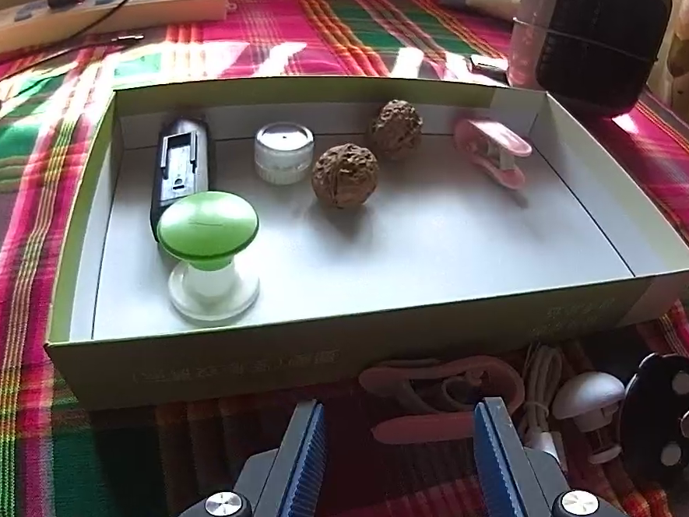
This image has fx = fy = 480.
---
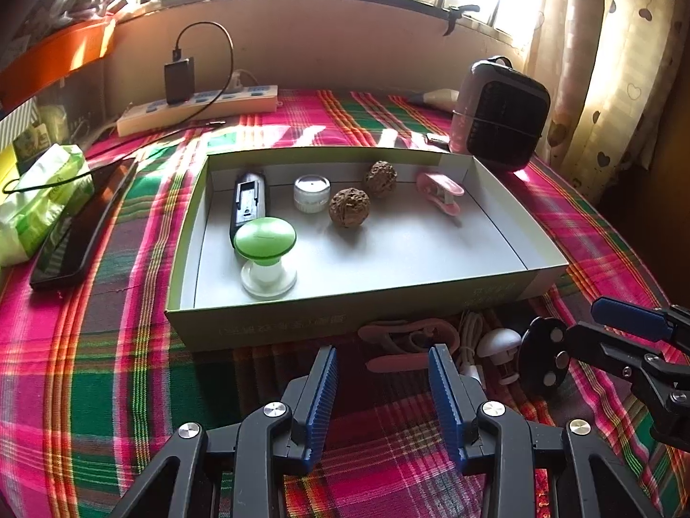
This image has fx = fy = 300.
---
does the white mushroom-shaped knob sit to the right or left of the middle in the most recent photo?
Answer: right
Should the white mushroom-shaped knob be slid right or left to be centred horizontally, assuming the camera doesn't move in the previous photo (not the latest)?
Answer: left
